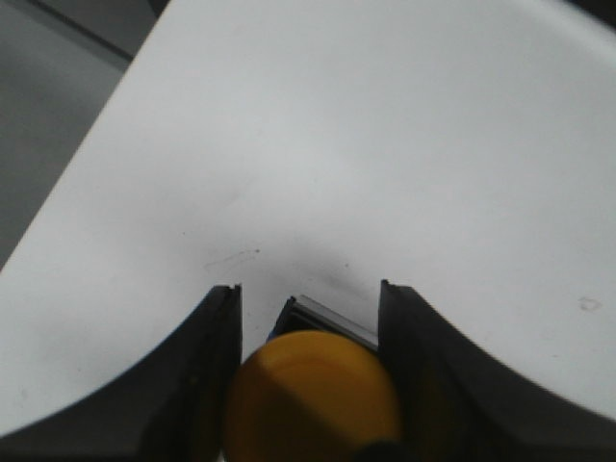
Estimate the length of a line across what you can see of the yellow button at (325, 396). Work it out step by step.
Real span ≈ 3.6 cm
Edge pixels: (230, 396), (395, 396)
Span in the image = 395 - 230 = 165 px
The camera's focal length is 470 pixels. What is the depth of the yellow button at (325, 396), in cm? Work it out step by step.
Depth = focal length · real span / span in the image = 470 · 3.6 / 165 = 10.3 cm
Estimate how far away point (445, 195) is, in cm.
21.5
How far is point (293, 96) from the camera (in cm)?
21.5
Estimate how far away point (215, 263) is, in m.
0.206
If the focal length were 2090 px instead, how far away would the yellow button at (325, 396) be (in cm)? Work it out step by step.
Depth = focal length · real span / span in the image = 2090 · 3.6 / 165 = 45.6 cm
